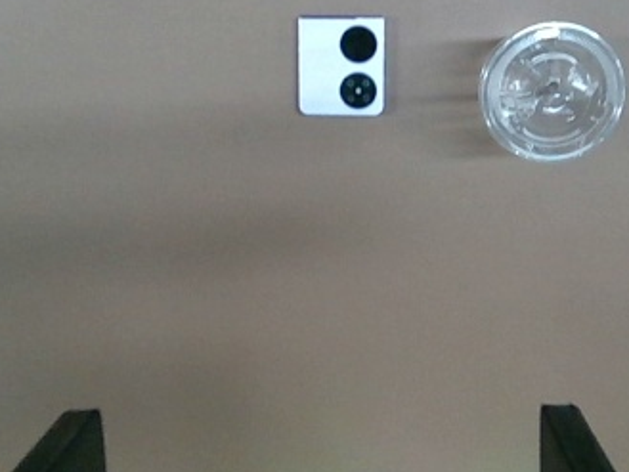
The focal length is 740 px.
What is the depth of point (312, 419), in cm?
72.3
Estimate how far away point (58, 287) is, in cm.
70.2
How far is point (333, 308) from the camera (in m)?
0.70
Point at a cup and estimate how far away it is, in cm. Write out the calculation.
Pixel: (551, 92)
Endpoints: (478, 91), (626, 91)
Apparent size = 626 - 478 = 148 px
Physical size ~ 10.1 cm
Distance from the camera = focal length * physical size / apparent size = 740 * 10.1 / 148 = 50.5 cm
